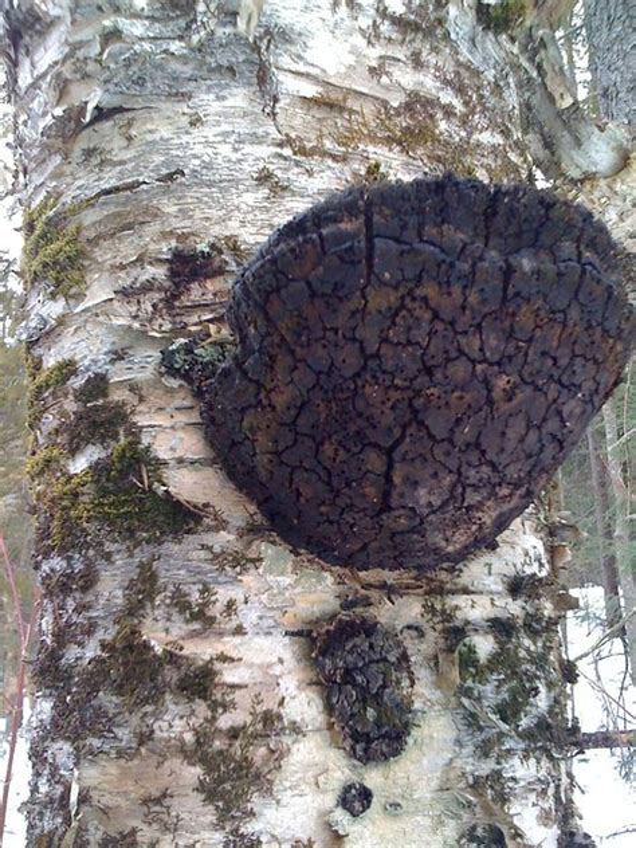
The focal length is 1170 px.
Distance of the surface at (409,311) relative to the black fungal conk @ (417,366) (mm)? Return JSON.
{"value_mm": 37}
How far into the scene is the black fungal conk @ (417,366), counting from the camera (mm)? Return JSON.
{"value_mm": 729}
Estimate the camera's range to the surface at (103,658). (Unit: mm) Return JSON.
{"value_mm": 806}
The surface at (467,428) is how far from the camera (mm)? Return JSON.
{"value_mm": 754}
